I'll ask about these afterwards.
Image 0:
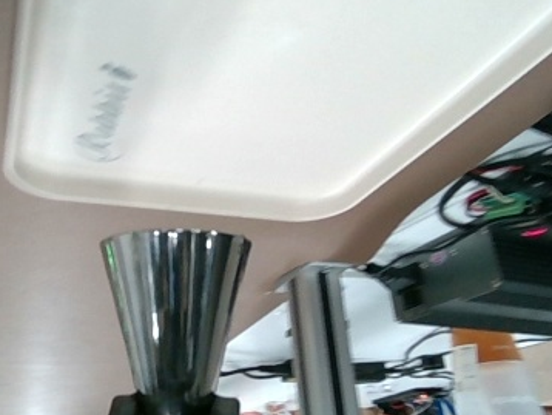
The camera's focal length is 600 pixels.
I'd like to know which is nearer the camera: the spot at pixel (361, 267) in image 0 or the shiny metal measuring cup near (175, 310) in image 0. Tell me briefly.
That would be the shiny metal measuring cup near (175, 310) in image 0.
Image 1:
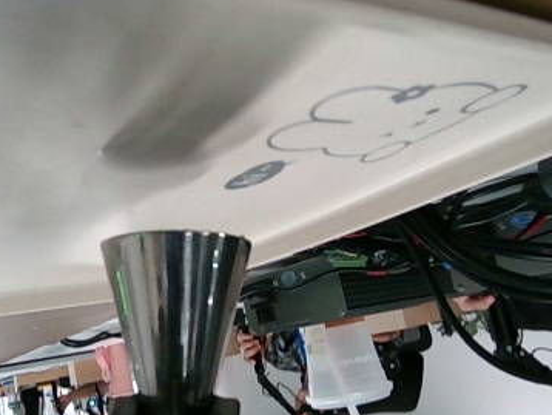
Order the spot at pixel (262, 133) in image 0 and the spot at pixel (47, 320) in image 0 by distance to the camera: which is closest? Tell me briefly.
The nearer one is the spot at pixel (262, 133) in image 0.
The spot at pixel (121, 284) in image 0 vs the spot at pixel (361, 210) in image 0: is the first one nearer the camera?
Yes
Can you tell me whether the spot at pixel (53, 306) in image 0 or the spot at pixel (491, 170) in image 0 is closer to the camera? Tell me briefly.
That's the spot at pixel (491, 170) in image 0.
